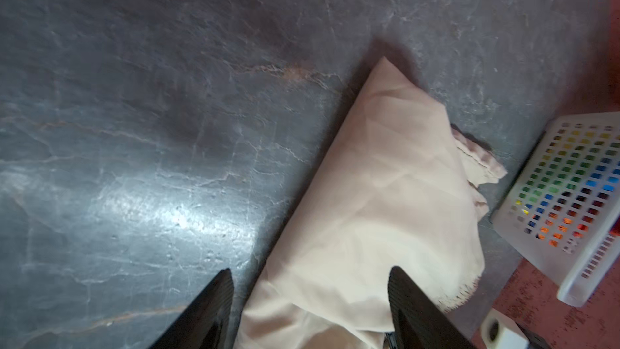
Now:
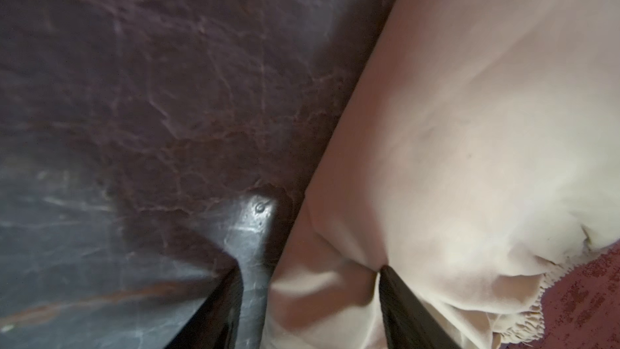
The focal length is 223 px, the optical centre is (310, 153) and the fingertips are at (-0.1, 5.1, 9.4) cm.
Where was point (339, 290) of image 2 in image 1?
[280, 314]
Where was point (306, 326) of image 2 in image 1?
[261, 336]
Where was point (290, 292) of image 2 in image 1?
[254, 314]
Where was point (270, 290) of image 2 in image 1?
[243, 313]
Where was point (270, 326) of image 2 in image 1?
[240, 335]
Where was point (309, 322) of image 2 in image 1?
[263, 334]
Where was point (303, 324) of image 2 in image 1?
[259, 335]
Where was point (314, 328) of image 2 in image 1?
[265, 338]
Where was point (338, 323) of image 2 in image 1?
[278, 333]
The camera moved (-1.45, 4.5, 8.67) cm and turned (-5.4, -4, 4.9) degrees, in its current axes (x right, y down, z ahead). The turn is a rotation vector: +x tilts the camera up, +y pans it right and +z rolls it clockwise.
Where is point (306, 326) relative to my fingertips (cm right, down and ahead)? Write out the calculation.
In image 1: (261, 336)
Lens distortion: small, but non-square pixels can throw off triangulation
Depth by eye ~ 9.3 cm
Right of the camera ~ -0.2 cm
Down from the camera ~ 6.8 cm
Offset = (right, down, depth) - fingertips = (-0.2, 6.8, 9.3) - (-0.1, 5.1, 9.4) = (-0.1, 1.7, -0.1) cm
Would the fingertips close on that exact spot? maybe
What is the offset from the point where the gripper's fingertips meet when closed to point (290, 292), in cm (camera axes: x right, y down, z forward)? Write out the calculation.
In image 1: (254, 314)
Lens distortion: small
With the camera's turn undone = (254, 314) rotated by (5.4, 4, -4.9) degrees = (285, 285)
Shift in y = 285 - 292 = -7 px, too small to triangulate
Depth by eye ~ 9.2 cm
Right of the camera ~ -0.8 cm
Down from the camera ~ 5.4 cm
Offset = (right, down, depth) - fingertips = (-0.8, 5.4, 9.2) - (-0.1, 5.1, 9.4) = (-0.7, 0.3, -0.2) cm
Would the fingertips close on that exact spot? yes
